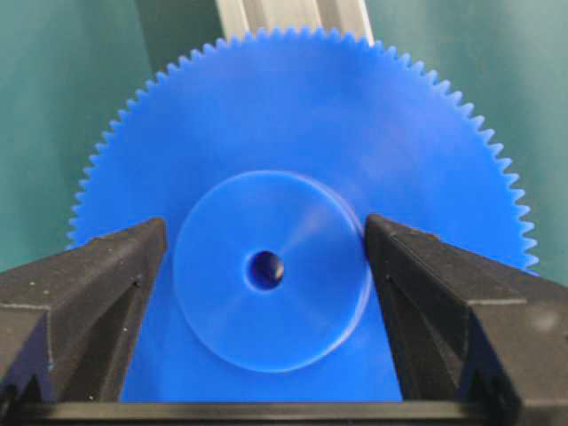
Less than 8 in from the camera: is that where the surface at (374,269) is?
Yes
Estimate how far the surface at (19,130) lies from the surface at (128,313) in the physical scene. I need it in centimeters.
20.3
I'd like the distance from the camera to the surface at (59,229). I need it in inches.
11.9
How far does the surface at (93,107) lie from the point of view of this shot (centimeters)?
29.3
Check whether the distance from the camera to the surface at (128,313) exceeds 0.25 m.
No
